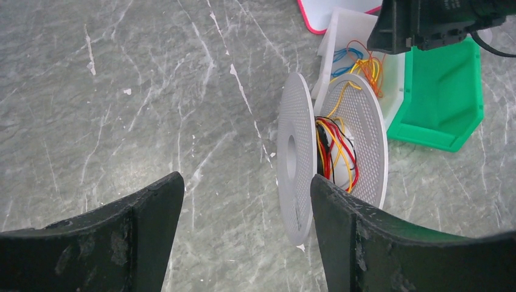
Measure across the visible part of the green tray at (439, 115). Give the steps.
Real span ≈ 12.1 cm
Edge pixels: (404, 82), (482, 99)
Apparent span = sqrt((482 - 404)^2 + (99 - 82)^2) = 80 px
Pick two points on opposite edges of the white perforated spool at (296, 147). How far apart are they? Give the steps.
Real span ≈ 18.2 cm
Edge pixels: (296, 73), (296, 245)
Apparent span = 245 - 73 = 172 px
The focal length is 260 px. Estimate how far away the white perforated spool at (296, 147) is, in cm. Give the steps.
Depth = focal length * real span / apparent span = 260 * 18.2 / 172 = 27.5 cm
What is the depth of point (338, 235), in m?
0.10
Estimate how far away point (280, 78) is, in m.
0.46
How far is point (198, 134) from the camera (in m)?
0.42
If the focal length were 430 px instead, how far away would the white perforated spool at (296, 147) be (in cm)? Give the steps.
Depth = focal length * real span / apparent span = 430 * 18.2 / 172 = 45.5 cm
